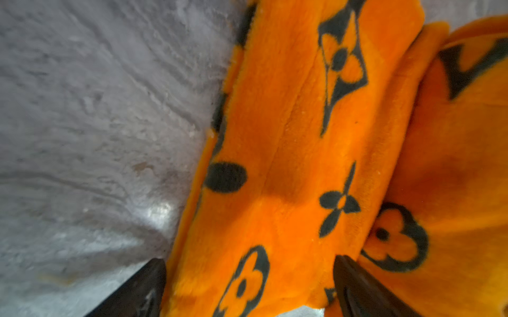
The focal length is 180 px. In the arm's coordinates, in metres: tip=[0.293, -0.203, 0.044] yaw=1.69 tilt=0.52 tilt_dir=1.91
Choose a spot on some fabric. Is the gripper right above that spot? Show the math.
Fabric: at (329, 71)
Spot straight below the gripper: (240, 241)
Error right in the picture ≈ 0.057 m
Error up in the picture ≈ 0.089 m
Picture right, in the arm's axes = (cos(yaw), sin(yaw)) = (cos(1.69), sin(1.69)) = (-0.119, 0.993)
Picture up, in the arm's axes = (-sin(yaw), cos(yaw)) = (-0.993, -0.119)
Move = error right × picture right + error up × picture up = 0.057 × (-0.119, 0.993) + 0.089 × (-0.993, -0.119) = (-0.095, 0.046) m
Target = tip + move = (0.293, -0.203) + (-0.095, 0.046) = (0.198, -0.157) m
Length of the move = √((-0.095)² + 0.046²) = 0.106 m
Lined up (within 0.02 m)? 0.106 ≥ 0.02, so no
